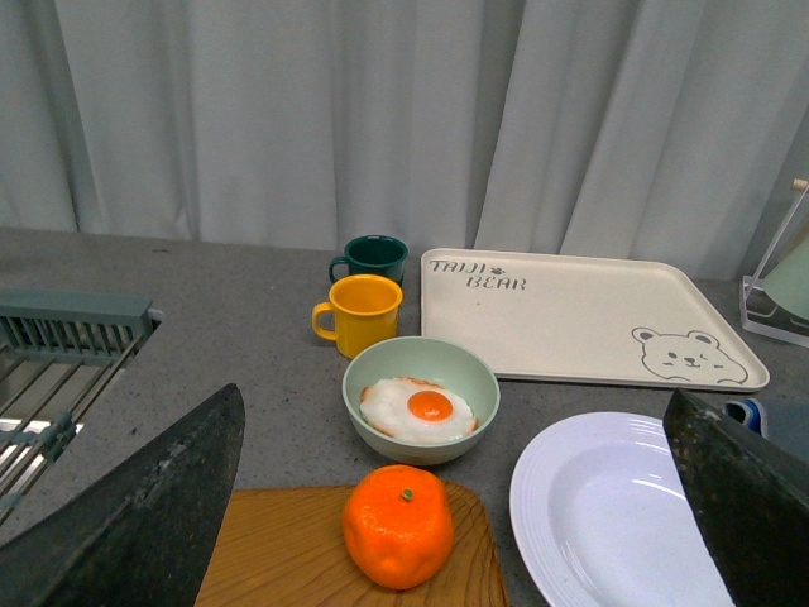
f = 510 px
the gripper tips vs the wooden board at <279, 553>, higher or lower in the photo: higher
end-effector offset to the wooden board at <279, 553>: 3.8 in to the left / 9.9 in down / 5.5 in forward
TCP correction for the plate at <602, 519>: 5.7 in to the right / 10.7 in down
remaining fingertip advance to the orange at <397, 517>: 5.1 in
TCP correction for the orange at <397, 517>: 0.5 in to the left / 7.9 in down
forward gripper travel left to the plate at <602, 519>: 7.1 in
